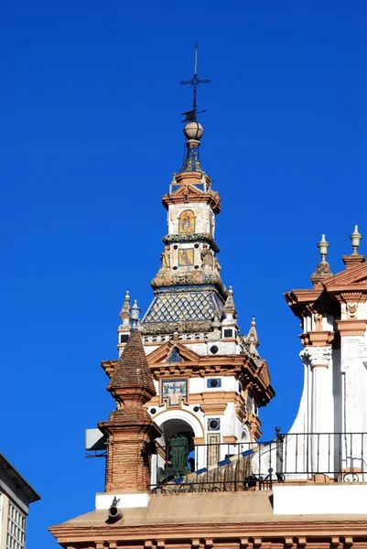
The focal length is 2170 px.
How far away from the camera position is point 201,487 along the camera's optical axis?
46469mm

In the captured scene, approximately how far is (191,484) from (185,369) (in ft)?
106

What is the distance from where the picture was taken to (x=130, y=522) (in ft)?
146

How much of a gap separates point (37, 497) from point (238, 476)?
9.38m

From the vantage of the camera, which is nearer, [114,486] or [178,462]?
[114,486]

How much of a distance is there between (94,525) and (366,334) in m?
7.07

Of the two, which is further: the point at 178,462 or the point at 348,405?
the point at 178,462

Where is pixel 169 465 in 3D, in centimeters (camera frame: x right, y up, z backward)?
(-40, -562, -6384)

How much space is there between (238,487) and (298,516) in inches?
119

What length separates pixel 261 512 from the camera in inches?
1736

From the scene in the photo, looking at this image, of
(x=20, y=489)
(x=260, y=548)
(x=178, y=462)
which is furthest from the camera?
(x=178, y=462)

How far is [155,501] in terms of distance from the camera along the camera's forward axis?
45219 millimetres

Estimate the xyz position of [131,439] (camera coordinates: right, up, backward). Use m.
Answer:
(-1.11, -3.51, -46.12)

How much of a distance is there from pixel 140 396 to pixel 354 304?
5026 millimetres

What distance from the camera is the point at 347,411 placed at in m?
45.4

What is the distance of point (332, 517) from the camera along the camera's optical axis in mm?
43406

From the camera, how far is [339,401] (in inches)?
1810

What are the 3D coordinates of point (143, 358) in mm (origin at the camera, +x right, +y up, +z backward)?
(-879, -1829, -47375)

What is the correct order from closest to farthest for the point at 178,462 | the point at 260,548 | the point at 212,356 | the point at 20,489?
1. the point at 260,548
2. the point at 20,489
3. the point at 178,462
4. the point at 212,356

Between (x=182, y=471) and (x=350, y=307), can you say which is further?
(x=182, y=471)

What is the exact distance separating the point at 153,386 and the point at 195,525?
4958mm

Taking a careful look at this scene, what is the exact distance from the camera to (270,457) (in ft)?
149

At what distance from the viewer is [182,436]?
3095 inches
